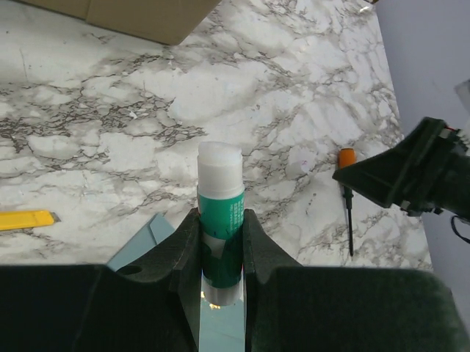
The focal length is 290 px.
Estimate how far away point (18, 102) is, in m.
0.254
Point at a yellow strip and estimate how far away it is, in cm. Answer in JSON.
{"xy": [26, 218], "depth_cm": 23.6}
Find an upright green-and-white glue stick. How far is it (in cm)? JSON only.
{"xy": [220, 209], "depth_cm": 11.1}
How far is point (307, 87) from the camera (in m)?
0.500
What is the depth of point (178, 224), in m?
0.323
